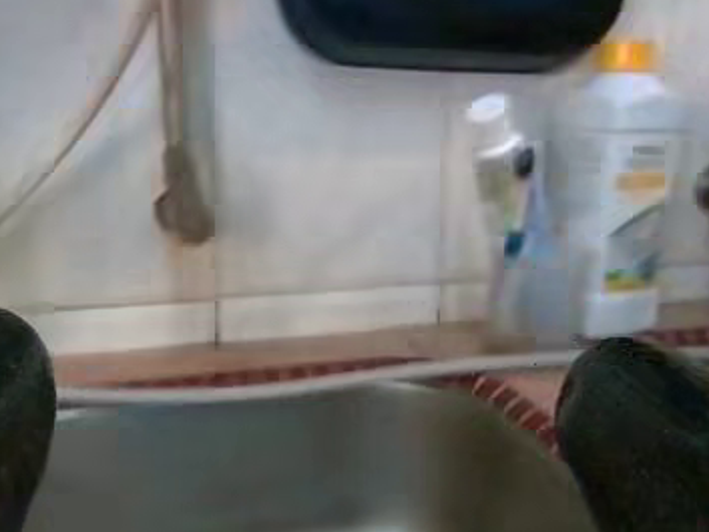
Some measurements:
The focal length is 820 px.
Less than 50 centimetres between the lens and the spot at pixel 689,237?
No
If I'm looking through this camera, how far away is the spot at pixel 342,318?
66.2 centimetres
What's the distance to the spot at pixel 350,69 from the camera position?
62.1 centimetres
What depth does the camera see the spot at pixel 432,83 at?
64.6 centimetres
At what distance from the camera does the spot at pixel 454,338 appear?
65.5 centimetres
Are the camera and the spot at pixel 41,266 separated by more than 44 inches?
No
